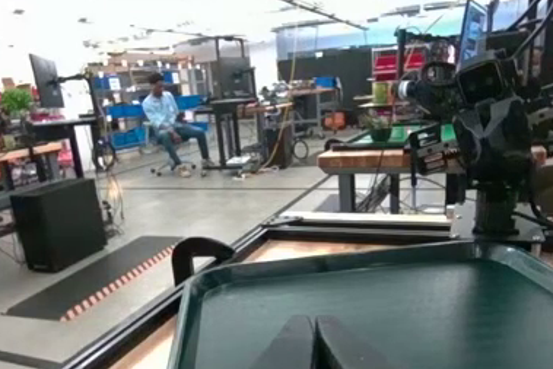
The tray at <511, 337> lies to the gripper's right.
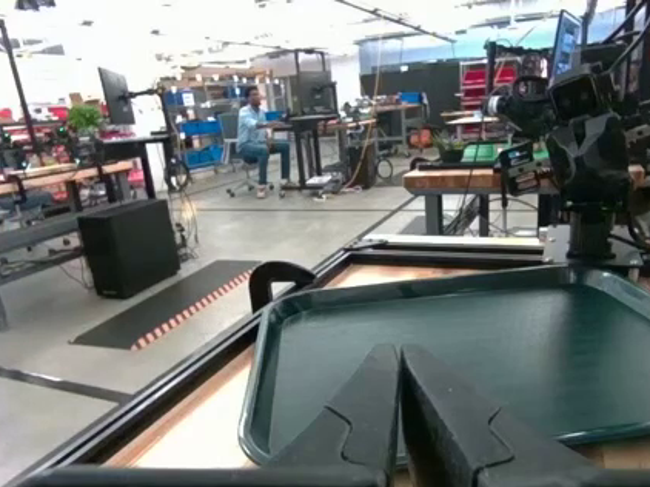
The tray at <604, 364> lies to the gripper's right.
